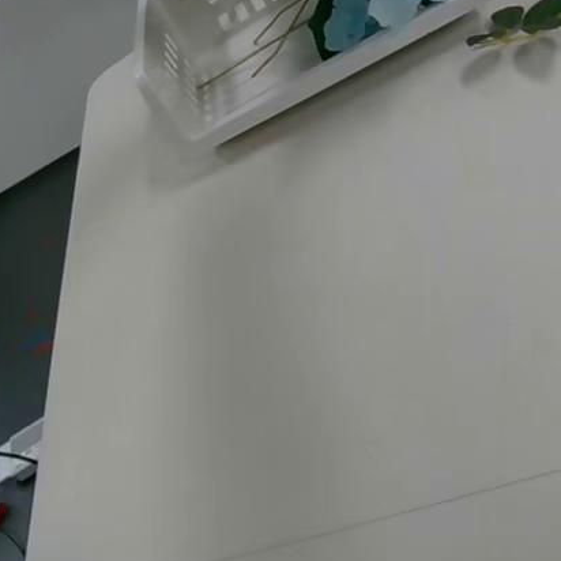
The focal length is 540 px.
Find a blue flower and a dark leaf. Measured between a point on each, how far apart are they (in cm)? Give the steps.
Blue flower: at (349, 19), depth ≈ 52.6 cm
Dark leaf: at (512, 17), depth ≈ 49.1 cm
Offset across the image ≈ 14.5 cm
Depth offset = 52.6 - 49.1 = 3.5 cm
Straight-line distance = sqrt(offset across the image^2 + depth offset^2) = sqrt(14.5^2 + 3.5^2) = 14.9 cm
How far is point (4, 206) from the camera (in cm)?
271.6
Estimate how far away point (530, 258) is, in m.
0.365
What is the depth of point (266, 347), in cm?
44.0
